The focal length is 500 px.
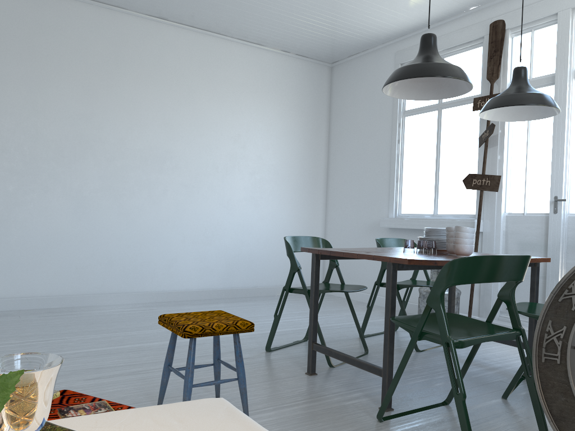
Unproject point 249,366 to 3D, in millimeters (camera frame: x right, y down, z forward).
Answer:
(-288, 1082, 3785)

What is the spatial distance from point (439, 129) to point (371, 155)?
1182 mm

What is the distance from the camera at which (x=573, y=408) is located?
7.52 ft

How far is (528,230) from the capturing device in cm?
520

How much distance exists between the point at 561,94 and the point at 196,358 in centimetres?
425

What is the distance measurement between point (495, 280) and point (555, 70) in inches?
140

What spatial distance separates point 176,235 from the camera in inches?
261

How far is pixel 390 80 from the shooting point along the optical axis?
357cm

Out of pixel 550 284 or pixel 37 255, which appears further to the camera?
pixel 37 255

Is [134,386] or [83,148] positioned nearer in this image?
[134,386]

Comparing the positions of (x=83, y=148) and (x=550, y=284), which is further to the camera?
(x=83, y=148)

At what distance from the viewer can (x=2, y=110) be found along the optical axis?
5.50 m

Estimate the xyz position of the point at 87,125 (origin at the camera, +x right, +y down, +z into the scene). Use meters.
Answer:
(-2.41, -1.19, 5.99)

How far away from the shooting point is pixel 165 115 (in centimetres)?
652

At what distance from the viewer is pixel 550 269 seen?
4.93 metres

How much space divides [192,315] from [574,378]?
1.96 m

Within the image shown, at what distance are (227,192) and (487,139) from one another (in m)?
3.47

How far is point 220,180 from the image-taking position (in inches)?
275

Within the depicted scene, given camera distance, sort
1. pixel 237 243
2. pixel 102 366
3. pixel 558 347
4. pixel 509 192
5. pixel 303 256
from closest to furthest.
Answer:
pixel 558 347, pixel 102 366, pixel 509 192, pixel 237 243, pixel 303 256

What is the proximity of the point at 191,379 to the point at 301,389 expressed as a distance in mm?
1000

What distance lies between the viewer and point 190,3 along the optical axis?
5.95 meters

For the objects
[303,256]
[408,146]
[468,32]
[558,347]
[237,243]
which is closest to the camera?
[558,347]

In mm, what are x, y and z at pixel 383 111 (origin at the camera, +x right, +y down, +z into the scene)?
(1349, -1586, 6977)
